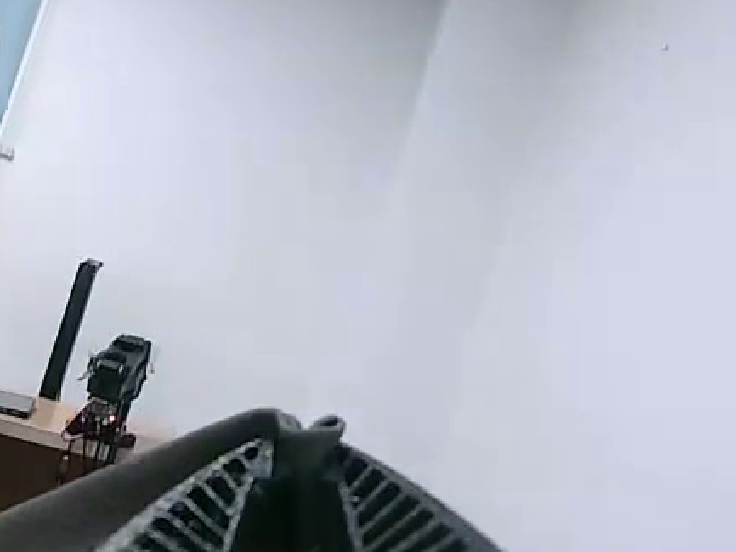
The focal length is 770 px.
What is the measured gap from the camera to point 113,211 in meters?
1.563

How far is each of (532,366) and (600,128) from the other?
0.321 metres

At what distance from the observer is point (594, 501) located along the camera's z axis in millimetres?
808

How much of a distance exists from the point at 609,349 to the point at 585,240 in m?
0.164

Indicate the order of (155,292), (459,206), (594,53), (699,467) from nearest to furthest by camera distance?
(699,467), (594,53), (459,206), (155,292)

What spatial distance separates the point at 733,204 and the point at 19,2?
1410mm

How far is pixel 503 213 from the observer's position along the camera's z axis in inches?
45.74

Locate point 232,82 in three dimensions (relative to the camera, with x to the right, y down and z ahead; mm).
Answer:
(-280, -397, 1608)

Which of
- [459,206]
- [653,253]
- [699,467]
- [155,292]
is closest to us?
[699,467]

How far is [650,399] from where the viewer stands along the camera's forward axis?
0.785m

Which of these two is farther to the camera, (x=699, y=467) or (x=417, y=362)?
(x=417, y=362)

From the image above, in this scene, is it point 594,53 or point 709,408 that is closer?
point 709,408

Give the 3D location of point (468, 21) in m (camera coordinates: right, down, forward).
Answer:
(0.191, -0.485, 1.509)

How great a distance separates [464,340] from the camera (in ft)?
3.765

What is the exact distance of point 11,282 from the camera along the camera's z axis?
1.535 metres

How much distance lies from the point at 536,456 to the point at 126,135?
1081 millimetres

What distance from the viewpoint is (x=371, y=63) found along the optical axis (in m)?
1.633

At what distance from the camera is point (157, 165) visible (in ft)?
5.180

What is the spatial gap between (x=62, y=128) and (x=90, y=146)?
0.223 ft

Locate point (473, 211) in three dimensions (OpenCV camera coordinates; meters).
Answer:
(0.169, -0.103, 1.249)

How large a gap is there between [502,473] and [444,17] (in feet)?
3.345

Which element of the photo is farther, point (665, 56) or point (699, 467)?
point (665, 56)

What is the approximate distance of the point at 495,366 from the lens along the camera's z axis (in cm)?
105.7
